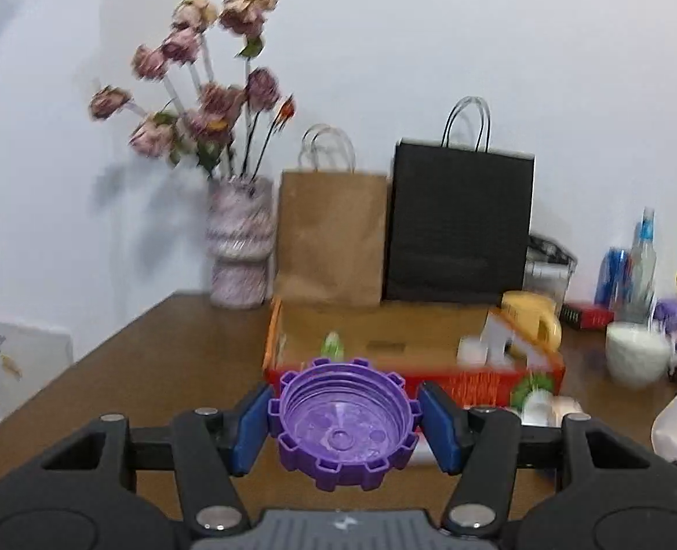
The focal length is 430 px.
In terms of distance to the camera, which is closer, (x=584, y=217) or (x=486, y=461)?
(x=486, y=461)

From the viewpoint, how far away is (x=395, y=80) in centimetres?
79.0

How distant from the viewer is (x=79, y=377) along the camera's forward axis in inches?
18.45

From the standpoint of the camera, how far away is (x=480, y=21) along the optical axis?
29.41 inches

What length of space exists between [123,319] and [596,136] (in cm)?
115.7

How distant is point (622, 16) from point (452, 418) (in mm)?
1073

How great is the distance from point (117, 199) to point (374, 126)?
585mm

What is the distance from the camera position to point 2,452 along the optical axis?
298 millimetres

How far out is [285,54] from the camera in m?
0.79

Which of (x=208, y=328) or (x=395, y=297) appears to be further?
(x=395, y=297)

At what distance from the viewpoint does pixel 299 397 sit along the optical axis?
0.14m

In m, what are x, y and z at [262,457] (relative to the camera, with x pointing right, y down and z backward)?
(-0.070, 0.167, -0.369)

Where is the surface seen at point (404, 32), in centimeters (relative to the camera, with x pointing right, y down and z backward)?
(12.9, -48.8, -76.5)

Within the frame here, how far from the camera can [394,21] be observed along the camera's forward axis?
0.76 m

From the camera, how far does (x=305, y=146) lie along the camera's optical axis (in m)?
0.83

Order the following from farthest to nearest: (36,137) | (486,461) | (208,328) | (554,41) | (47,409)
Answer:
(36,137) > (554,41) > (208,328) > (47,409) > (486,461)

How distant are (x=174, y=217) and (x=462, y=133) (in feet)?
2.05

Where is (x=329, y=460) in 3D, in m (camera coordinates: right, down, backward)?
(-0.003, 0.054, -0.118)

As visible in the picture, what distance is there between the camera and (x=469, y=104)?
791 millimetres

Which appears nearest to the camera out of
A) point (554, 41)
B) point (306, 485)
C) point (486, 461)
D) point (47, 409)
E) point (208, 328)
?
point (486, 461)

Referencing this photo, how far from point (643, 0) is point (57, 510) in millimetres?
1224

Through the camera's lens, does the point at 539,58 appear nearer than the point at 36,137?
Yes

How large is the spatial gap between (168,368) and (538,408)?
45.3cm
